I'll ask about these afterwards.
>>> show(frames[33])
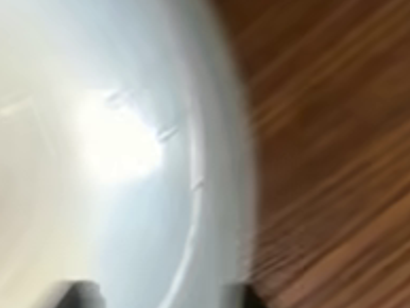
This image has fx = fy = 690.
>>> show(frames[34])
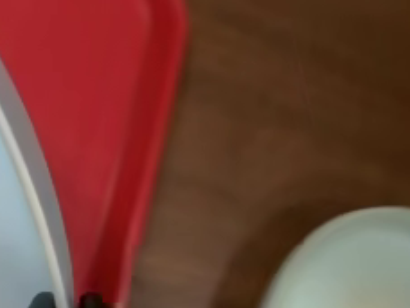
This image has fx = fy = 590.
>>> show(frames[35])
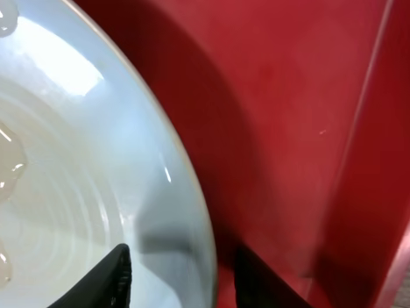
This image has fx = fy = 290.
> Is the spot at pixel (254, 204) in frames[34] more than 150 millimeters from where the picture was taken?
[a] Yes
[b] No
a
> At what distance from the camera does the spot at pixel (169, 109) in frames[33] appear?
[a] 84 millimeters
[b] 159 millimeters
b
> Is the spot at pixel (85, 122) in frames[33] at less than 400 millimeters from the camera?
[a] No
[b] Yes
b
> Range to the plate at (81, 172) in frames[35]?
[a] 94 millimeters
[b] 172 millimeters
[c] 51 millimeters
a
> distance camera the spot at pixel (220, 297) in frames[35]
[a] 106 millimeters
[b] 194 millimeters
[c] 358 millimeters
a
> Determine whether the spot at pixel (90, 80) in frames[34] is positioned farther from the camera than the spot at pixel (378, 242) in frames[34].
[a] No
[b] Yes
a
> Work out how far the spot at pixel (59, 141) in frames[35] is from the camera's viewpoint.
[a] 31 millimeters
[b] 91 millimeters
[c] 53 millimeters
b
